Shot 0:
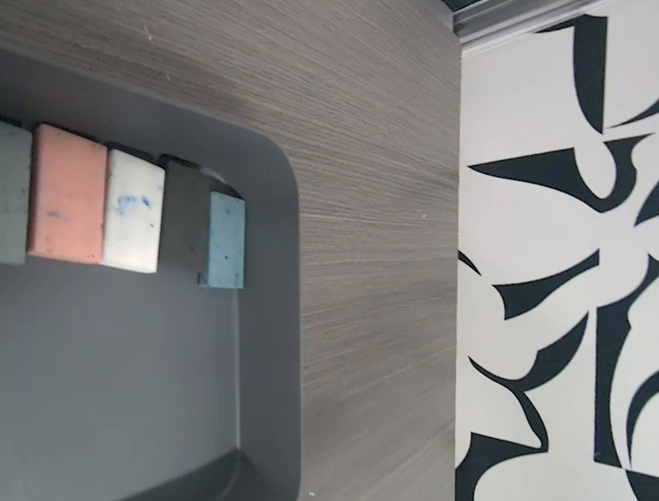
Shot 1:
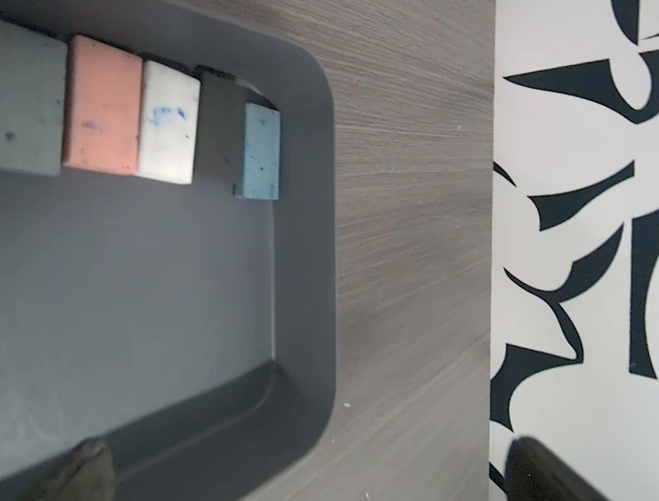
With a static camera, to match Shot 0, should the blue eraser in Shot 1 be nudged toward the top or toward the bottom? Toward the bottom.
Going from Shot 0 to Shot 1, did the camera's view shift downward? Yes.
